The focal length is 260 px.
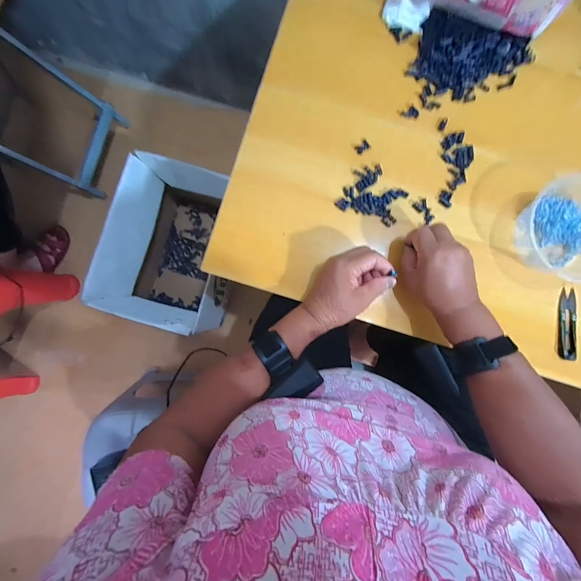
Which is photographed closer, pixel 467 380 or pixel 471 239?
pixel 467 380

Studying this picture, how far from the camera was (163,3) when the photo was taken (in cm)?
64.2

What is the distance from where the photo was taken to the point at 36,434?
99.9 cm

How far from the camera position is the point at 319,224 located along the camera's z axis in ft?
1.32

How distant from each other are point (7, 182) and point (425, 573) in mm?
1066

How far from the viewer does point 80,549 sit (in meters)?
0.16

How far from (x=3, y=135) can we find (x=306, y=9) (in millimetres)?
1124

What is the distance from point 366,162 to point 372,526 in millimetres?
421

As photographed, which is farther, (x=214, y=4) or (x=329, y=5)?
(x=214, y=4)

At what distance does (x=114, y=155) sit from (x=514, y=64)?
3.765 feet

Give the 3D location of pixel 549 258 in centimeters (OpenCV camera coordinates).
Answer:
(38.5, -4.7, 39.3)

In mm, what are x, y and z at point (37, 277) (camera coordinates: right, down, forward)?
(-808, -41, 846)

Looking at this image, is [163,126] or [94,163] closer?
[94,163]

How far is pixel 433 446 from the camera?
253 millimetres

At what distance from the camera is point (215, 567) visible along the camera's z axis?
0.500 ft

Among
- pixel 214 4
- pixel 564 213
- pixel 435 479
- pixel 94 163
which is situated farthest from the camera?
pixel 94 163

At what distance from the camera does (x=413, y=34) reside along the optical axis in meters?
0.41

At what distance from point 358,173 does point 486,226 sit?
0.21 m

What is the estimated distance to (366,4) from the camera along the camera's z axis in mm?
415

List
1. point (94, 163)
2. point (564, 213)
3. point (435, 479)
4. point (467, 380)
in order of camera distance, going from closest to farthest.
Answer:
point (435, 479), point (467, 380), point (564, 213), point (94, 163)

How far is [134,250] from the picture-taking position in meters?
0.71

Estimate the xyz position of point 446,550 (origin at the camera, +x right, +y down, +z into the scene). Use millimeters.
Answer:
(97, 161, 164)

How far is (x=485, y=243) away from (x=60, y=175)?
44.62 inches
